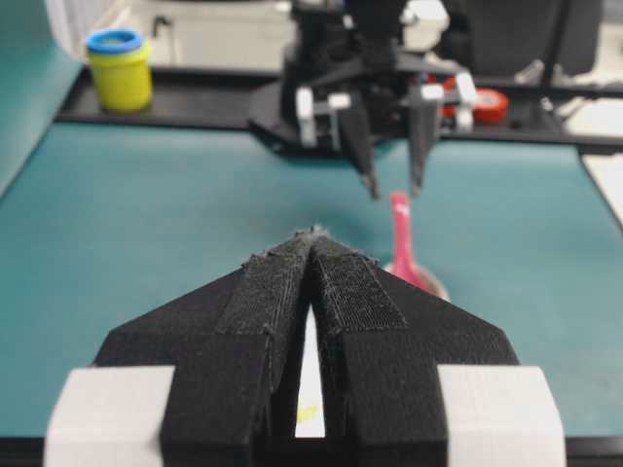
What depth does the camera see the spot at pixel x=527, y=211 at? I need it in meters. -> The depth is 0.63 m.
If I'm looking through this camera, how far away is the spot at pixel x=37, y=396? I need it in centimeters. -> Its depth is about 43 cm.
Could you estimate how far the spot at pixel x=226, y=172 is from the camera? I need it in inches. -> It's roughly 27 in from the lens.
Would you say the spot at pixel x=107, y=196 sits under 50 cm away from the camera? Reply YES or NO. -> NO
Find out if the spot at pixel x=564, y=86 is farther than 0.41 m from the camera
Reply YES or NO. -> YES
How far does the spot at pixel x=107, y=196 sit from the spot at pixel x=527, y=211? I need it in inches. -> Estimated: 17 in.
